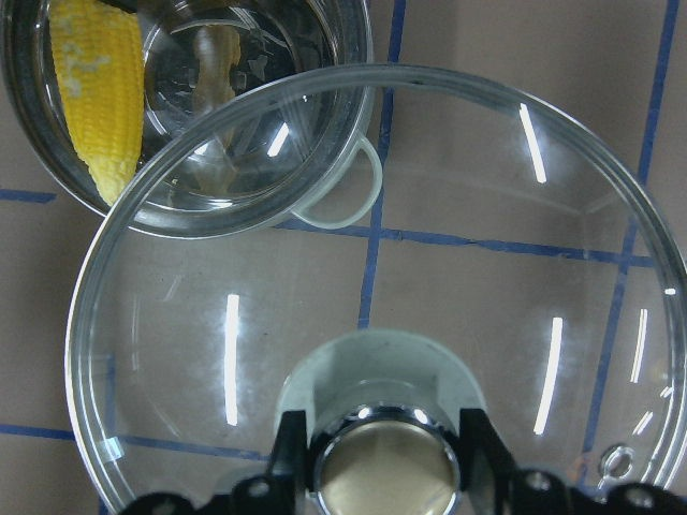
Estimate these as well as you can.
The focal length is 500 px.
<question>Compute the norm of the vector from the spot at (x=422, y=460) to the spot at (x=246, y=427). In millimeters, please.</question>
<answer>376mm</answer>
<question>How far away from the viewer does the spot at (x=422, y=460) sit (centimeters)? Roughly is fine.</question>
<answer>14cm</answer>
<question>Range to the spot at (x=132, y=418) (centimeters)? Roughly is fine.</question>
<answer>48cm</answer>
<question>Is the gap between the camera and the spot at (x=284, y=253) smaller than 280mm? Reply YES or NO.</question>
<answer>NO</answer>
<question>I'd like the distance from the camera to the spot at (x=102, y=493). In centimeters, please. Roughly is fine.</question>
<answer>19cm</answer>
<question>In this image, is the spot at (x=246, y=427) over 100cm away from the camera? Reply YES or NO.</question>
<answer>NO</answer>
